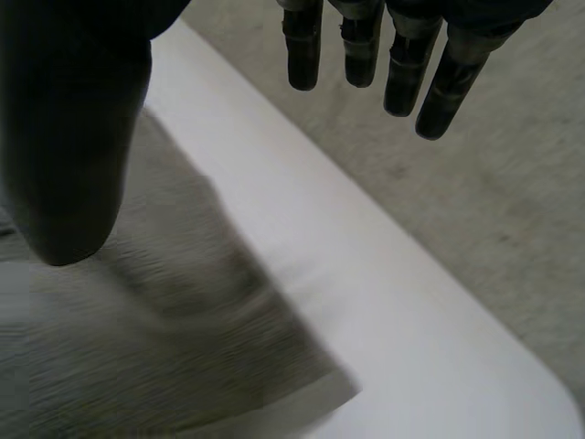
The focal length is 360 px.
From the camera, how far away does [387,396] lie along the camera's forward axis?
0.33 meters

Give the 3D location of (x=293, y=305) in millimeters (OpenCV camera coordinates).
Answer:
(5, 89, 363)

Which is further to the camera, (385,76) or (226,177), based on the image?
(385,76)

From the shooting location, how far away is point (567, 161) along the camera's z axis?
525 mm

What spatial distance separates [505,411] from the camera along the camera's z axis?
1.363 ft

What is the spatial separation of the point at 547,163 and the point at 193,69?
1.976 feet

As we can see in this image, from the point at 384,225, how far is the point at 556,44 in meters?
0.36

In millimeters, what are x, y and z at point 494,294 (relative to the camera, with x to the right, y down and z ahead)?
(348, 131, 605)

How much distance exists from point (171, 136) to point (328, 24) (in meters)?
0.41

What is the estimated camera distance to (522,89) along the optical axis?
53.8 cm

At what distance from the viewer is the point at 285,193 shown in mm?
516

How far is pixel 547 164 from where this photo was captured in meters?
0.54

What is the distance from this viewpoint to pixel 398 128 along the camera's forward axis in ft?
2.10

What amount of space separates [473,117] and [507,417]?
42.7 cm

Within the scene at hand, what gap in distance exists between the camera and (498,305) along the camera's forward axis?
1.985 feet

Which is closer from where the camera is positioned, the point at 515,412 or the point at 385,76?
the point at 515,412

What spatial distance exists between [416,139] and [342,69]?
194 mm

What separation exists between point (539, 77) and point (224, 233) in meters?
0.51

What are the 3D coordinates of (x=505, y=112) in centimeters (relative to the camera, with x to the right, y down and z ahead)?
(33.5, -16.2, 55.4)

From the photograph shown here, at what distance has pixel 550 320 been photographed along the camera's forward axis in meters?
0.57
